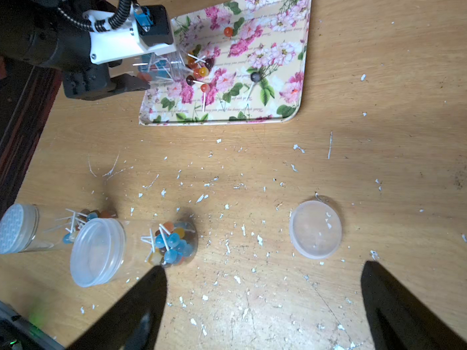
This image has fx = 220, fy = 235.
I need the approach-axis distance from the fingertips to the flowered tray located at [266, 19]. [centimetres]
~33.8 cm

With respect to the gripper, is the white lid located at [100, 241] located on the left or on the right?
left

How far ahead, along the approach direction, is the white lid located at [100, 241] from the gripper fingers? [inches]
~3.4 in

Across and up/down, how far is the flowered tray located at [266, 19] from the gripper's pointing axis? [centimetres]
right by 0.6 cm, then up by 10.2 cm

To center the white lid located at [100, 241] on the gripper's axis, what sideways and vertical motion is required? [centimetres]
left by 15.3 cm, then down by 7.8 cm

